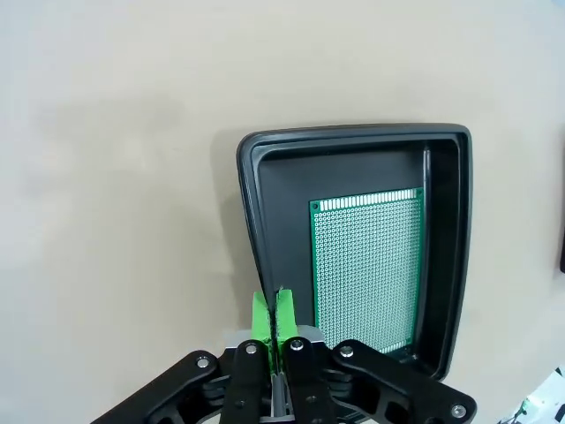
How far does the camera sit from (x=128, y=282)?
15.2 centimetres

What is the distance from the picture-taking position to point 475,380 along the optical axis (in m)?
0.266

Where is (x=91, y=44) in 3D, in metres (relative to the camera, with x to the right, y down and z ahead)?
(-0.096, -0.087, 0.125)

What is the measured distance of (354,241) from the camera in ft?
0.537

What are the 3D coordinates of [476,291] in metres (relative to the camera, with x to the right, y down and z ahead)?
(0.167, 0.064, 0.232)

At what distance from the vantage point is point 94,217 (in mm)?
141

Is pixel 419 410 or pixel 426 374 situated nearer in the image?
pixel 419 410

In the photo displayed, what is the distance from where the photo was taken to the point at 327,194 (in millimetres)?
155

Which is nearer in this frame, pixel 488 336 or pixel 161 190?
pixel 161 190

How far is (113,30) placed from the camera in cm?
12.7

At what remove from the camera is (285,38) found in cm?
15.3

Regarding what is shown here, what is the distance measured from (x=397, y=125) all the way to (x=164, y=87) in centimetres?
11.5

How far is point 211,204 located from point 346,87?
0.325ft

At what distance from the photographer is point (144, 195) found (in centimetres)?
14.7

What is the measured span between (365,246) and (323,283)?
0.030 m

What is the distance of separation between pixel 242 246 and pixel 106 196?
75 mm

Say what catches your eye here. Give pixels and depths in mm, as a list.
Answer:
- worktop (116,176): 142 mm

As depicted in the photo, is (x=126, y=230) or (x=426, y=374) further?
(x=426, y=374)
